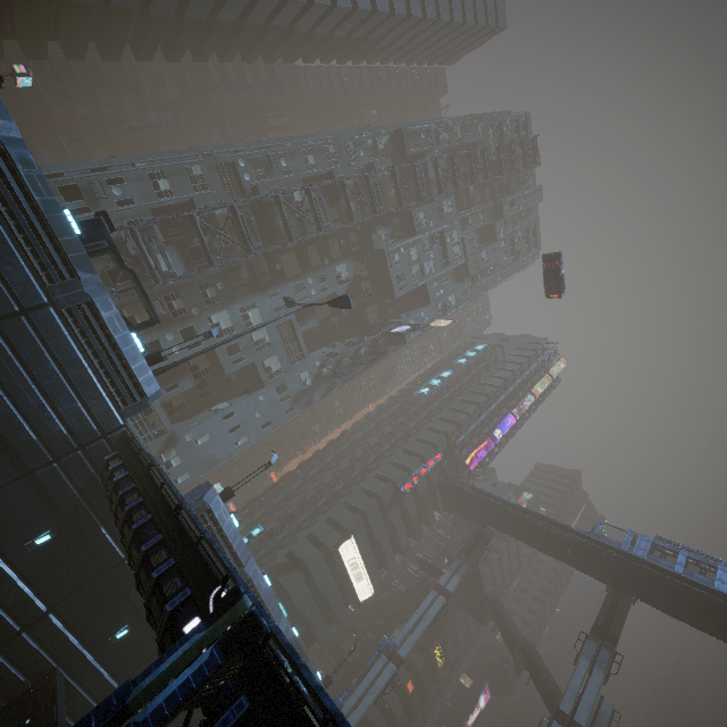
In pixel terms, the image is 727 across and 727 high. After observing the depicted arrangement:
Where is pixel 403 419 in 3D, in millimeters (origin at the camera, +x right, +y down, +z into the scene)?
(6951, 9692, 62656)

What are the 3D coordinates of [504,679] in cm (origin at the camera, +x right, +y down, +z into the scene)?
(2877, 6435, 7394)

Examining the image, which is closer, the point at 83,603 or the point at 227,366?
the point at 83,603

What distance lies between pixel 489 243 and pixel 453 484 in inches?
1531

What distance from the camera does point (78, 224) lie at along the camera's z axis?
54.3ft

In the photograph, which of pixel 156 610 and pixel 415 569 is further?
pixel 415 569

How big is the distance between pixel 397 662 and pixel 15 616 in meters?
36.4

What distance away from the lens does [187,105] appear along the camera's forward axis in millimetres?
58000

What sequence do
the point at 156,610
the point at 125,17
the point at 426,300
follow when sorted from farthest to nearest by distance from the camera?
1. the point at 426,300
2. the point at 125,17
3. the point at 156,610

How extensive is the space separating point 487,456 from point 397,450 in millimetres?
17611

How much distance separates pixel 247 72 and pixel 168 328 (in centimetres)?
5366

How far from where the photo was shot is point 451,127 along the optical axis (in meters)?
51.1

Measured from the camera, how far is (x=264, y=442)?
65.6 m

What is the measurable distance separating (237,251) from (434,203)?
1047 inches

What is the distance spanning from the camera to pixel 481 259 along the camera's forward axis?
5747 cm

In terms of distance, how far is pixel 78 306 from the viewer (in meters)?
15.8

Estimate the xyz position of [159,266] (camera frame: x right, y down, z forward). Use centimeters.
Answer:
(-1536, -731, 2738)

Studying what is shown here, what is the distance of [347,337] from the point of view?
4478cm

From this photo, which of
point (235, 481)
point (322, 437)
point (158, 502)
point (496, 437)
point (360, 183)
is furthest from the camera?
point (322, 437)

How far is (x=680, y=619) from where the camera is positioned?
34.4 m

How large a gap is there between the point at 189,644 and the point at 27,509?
13229 millimetres

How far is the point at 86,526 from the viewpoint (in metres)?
16.5
